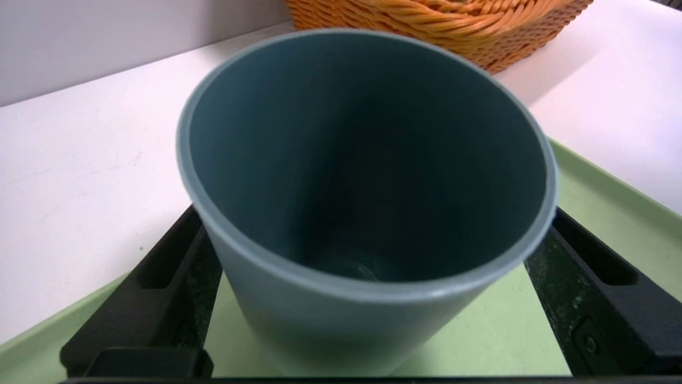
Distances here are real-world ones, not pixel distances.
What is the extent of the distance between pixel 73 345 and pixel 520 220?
0.288ft

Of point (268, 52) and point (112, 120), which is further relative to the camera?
point (112, 120)

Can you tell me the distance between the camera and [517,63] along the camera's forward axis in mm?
309

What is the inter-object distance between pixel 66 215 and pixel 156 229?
0.05 meters

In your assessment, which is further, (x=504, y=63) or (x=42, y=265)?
(x=504, y=63)

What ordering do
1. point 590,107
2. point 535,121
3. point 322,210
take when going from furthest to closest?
point 590,107 > point 322,210 > point 535,121

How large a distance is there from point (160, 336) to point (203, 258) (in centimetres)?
2.5

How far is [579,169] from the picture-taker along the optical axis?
214 millimetres

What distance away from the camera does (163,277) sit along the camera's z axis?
0.08m

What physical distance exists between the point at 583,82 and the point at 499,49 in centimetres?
11.8

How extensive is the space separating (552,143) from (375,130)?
0.17 meters

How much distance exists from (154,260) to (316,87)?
0.06m

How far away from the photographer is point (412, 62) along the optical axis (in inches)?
3.51

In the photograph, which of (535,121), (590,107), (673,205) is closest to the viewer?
(535,121)

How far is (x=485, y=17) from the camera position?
16.1 centimetres

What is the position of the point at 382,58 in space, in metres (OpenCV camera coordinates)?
(0.011, -0.036, 0.090)

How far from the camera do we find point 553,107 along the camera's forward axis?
271 mm

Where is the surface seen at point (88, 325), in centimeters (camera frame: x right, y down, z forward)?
(-4.9, 2.5, 6.6)

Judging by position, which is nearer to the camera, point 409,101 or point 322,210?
point 409,101

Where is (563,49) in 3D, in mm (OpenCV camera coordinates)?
(220, -143, 336)

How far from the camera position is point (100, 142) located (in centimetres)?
20.6

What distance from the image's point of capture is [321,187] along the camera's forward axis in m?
0.13

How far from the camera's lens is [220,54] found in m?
0.28
